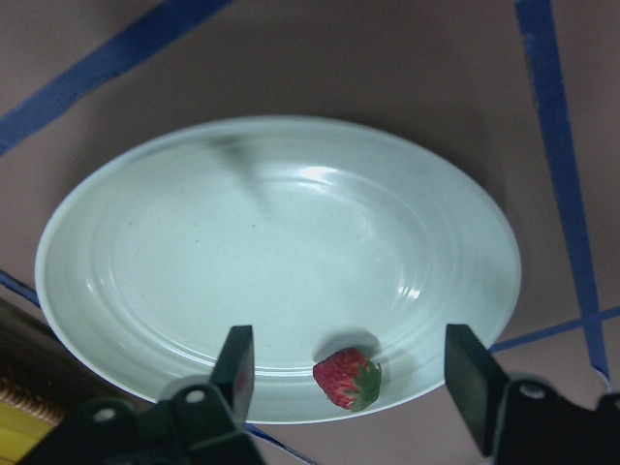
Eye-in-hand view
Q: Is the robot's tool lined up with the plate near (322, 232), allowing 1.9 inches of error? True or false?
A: True.
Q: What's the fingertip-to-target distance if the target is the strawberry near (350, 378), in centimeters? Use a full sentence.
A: The gap from the gripper tips to the strawberry near (350, 378) is around 8.1 centimeters.
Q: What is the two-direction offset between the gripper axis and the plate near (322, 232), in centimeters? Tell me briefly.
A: The gripper should go 1.0 centimeters left and 3.2 centimeters up.
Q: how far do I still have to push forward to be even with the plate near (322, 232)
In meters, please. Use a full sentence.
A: The fingertips would draw even with the plate near (322, 232) after a forward move of 0.034 meters.
